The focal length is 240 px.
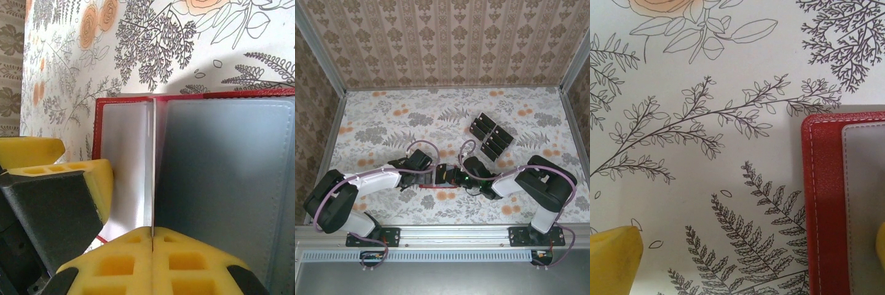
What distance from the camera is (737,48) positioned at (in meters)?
0.10

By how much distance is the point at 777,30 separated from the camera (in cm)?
10.0

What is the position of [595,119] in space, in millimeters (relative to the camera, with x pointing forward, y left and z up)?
(111, 63, 13)

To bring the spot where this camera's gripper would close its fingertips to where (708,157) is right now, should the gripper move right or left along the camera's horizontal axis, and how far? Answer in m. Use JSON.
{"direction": "left", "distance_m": 0.021}

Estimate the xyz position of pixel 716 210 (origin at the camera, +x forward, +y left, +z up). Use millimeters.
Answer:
(104, 9, -27)

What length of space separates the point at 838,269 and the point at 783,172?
0.04 meters

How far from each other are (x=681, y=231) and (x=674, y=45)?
81mm

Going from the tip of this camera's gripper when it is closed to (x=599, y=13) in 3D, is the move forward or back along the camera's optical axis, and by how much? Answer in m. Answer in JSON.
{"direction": "forward", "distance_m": 0.017}

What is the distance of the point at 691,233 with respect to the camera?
0.347ft

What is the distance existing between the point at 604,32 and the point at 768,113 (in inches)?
3.21

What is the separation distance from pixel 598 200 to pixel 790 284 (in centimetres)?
9.2

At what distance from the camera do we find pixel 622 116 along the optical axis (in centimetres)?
11.0

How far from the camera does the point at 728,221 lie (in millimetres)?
104

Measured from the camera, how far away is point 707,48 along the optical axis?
10.4 centimetres

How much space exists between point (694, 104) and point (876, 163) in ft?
0.26

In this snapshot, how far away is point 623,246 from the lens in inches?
3.72

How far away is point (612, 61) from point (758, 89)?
67 mm

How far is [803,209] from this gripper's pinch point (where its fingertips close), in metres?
0.02

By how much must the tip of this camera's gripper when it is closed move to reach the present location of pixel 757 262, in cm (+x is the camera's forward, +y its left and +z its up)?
(0.9, 0.0, -1.5)

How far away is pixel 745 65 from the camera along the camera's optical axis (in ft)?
0.34

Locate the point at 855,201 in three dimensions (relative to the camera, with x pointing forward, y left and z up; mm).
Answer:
(91, -46, -21)

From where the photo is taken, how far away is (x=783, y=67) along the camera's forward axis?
100 mm
